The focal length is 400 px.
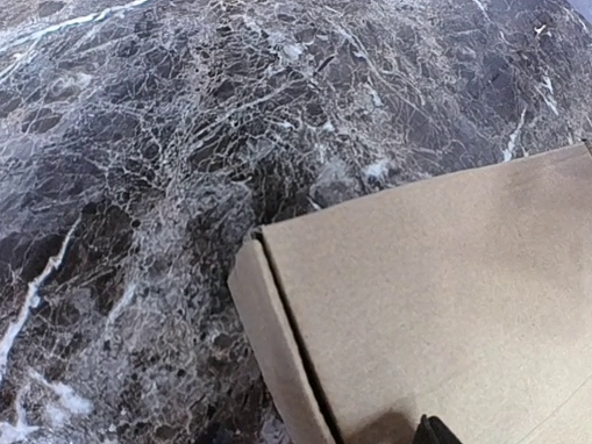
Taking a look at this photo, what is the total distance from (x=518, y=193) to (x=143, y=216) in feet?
0.472

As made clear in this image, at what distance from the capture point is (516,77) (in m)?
0.254

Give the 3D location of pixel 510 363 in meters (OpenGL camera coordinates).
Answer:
(0.067, -0.044, -0.107)

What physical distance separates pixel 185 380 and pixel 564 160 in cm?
18.1

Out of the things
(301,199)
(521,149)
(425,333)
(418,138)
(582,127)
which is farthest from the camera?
(582,127)

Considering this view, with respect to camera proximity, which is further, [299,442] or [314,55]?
[314,55]

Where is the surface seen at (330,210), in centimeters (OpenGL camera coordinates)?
(1.0, 0.3, -11.0)

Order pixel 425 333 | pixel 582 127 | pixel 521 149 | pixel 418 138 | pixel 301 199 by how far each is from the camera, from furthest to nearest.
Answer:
pixel 582 127 → pixel 521 149 → pixel 418 138 → pixel 301 199 → pixel 425 333

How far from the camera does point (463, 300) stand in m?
0.110

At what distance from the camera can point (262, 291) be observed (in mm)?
101

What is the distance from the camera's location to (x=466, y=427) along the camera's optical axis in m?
0.097

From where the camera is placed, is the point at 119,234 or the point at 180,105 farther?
the point at 180,105

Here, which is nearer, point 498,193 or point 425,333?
point 425,333

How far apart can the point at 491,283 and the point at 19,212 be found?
178 mm

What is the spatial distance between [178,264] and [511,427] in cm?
12.9

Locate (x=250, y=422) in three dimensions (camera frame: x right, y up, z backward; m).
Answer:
(-0.017, -0.072, -0.131)

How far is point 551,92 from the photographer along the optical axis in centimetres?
26.4

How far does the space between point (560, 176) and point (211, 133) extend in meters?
0.154

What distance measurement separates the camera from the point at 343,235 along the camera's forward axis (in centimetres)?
10.8

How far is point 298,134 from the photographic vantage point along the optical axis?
18.2 centimetres

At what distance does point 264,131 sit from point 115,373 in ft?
0.391

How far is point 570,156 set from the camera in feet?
0.498

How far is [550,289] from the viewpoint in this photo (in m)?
0.121
